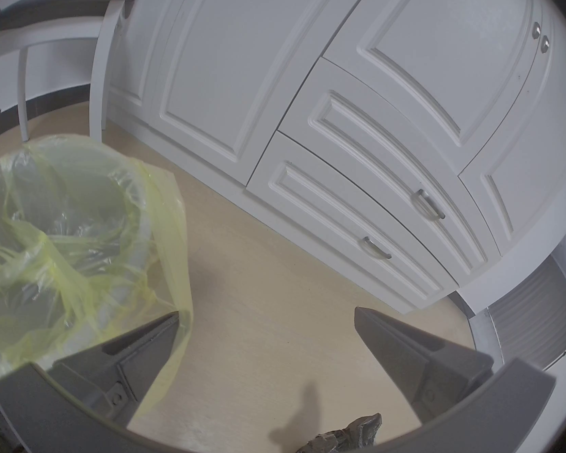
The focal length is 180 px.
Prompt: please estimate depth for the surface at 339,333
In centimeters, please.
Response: It's roughly 42.3 centimeters from the lens.

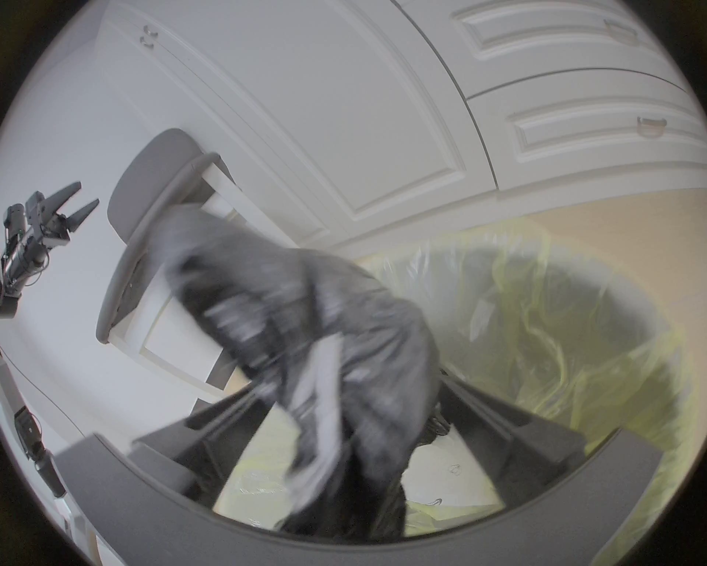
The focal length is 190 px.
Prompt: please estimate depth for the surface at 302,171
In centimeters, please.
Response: It's roughly 42.8 centimeters from the lens.

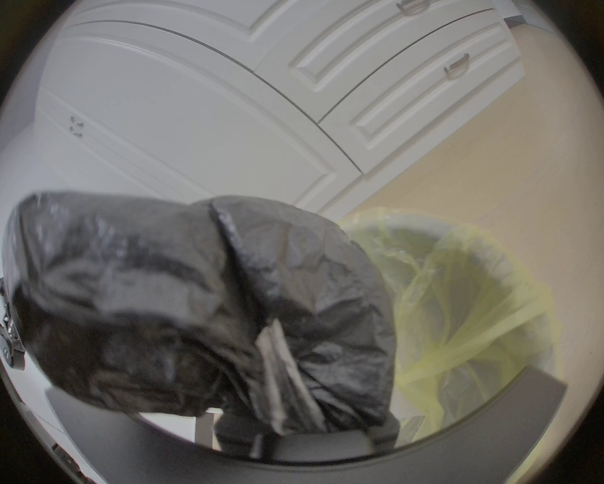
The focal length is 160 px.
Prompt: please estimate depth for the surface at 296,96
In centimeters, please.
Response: It's roughly 27.5 centimeters from the lens.

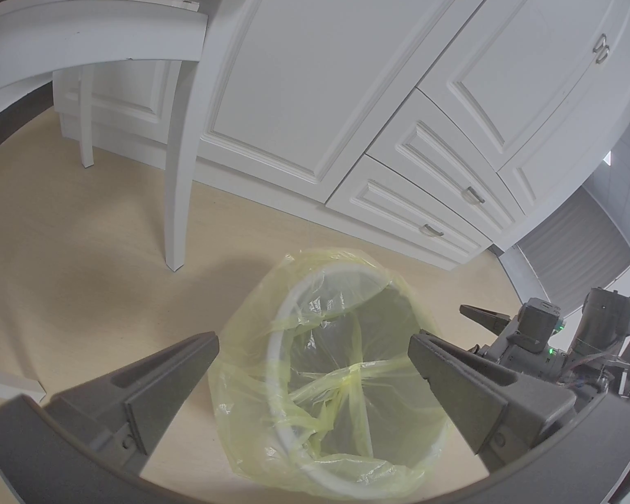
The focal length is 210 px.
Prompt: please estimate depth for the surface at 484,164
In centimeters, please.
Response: It's roughly 46.3 centimeters from the lens.

